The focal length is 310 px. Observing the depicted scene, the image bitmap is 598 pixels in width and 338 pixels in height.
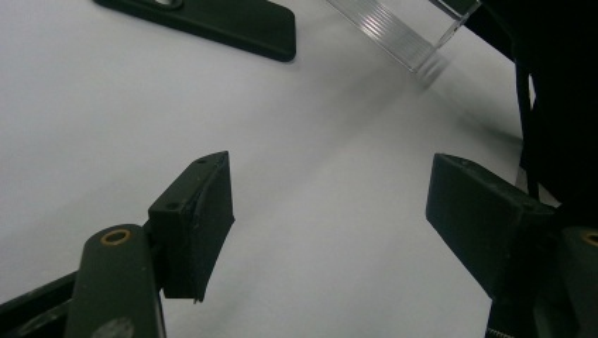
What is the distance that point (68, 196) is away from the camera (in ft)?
0.50

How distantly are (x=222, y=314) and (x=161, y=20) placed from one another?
21.8 centimetres

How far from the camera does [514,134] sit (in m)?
0.36

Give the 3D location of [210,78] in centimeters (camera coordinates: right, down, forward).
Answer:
(-6.5, -6.8, 22.9)

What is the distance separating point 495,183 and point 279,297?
0.399ft

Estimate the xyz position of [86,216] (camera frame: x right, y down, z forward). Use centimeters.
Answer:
(-10.4, 2.4, 15.0)

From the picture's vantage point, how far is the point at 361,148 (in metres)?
0.25

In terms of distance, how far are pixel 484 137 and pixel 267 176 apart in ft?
0.86

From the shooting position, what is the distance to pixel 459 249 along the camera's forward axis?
0.306 feet

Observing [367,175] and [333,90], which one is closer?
[367,175]

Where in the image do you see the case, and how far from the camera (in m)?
[224,21], 0.255 m

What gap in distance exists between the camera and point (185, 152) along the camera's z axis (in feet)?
0.62

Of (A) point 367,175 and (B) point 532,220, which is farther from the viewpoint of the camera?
(A) point 367,175

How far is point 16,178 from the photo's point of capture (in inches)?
5.79

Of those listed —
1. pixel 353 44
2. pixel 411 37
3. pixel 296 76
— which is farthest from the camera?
pixel 411 37

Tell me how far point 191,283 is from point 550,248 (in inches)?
3.29

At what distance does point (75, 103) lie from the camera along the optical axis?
178mm

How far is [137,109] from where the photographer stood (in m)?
0.19
